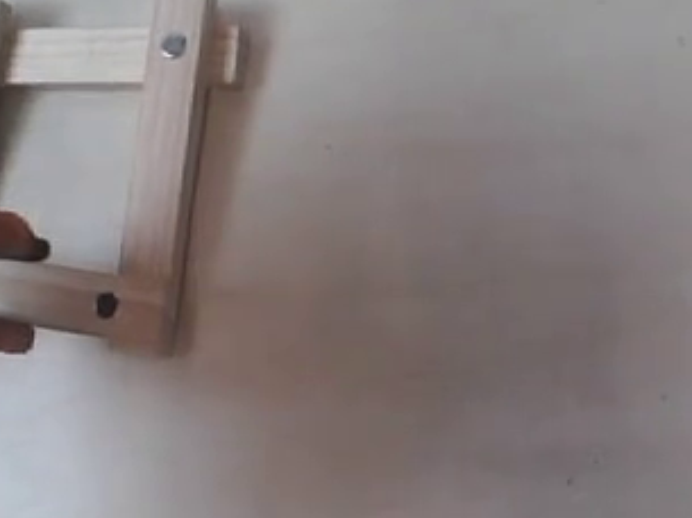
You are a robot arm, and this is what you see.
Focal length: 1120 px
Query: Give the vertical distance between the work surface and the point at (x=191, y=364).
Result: 0 mm
